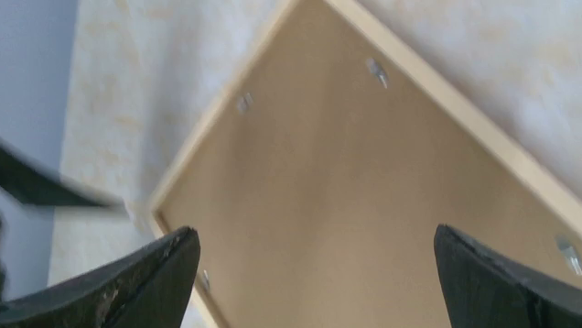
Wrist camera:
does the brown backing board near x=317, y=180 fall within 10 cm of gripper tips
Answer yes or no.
No
